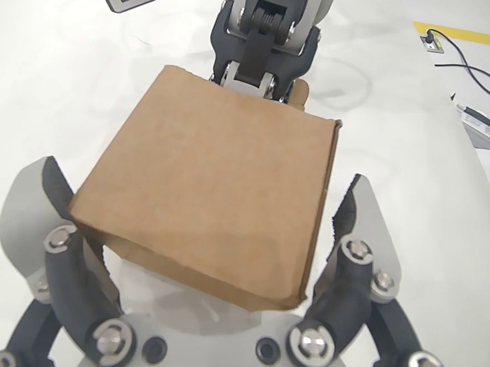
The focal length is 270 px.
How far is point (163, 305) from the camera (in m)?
0.146
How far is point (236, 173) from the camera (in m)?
0.097
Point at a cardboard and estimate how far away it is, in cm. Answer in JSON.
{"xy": [207, 190], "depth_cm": 9.2}
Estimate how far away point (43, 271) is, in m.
0.082
